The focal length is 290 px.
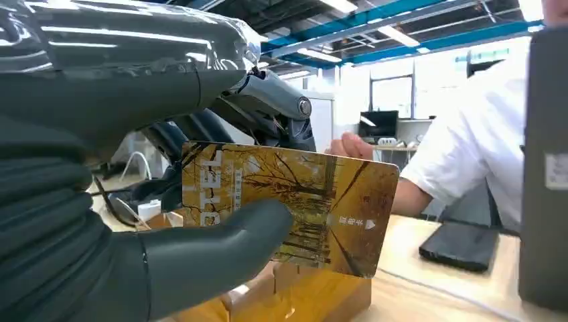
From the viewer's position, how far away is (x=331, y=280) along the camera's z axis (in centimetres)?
23.8

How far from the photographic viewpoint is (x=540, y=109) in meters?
0.23

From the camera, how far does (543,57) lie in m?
0.22

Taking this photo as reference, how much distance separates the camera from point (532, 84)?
0.743ft

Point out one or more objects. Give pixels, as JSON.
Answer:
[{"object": "golden card", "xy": [295, 208]}]

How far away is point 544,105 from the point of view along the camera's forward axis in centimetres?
22.6
